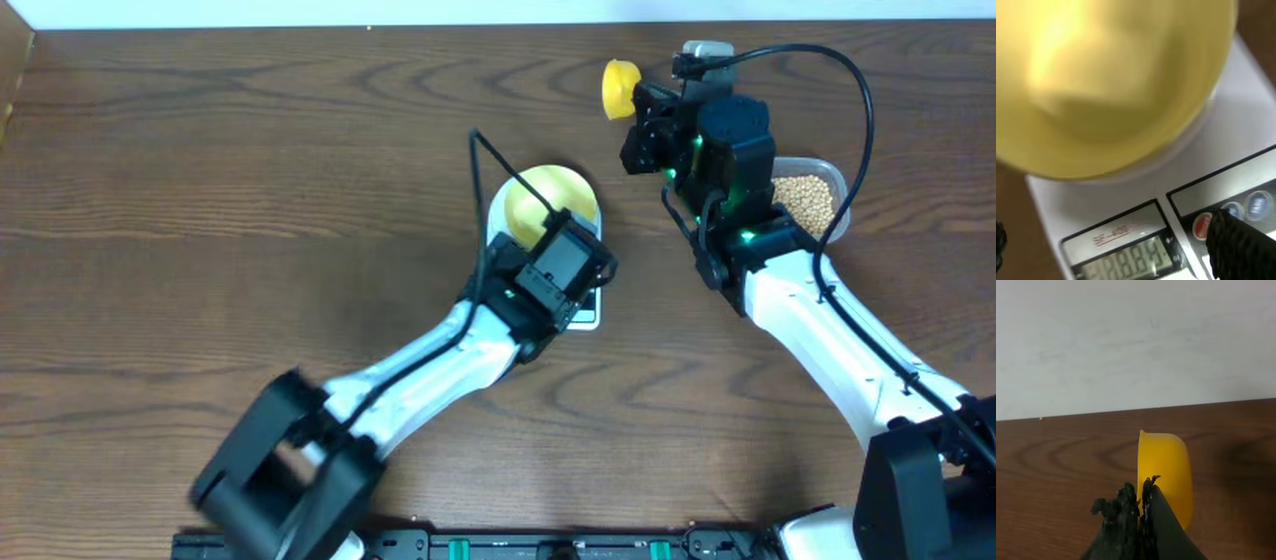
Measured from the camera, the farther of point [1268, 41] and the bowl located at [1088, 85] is point [1268, 41].
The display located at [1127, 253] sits 14.7 centimetres from the camera.
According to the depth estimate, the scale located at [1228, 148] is 14.2 centimetres from the camera.
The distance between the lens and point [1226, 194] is 14.1 centimetres.
